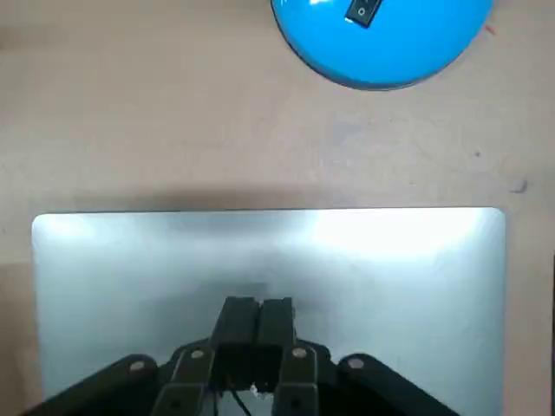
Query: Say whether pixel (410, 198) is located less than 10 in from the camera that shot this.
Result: yes
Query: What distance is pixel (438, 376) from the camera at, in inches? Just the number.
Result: 8.7
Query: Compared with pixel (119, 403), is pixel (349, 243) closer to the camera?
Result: no
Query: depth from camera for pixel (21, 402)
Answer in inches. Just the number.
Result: 9.2
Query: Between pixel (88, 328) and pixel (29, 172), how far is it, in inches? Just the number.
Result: 4.4
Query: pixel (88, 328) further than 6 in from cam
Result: yes
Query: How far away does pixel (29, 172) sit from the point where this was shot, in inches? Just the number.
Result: 8.8
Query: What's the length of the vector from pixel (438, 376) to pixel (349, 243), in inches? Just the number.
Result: 4.2
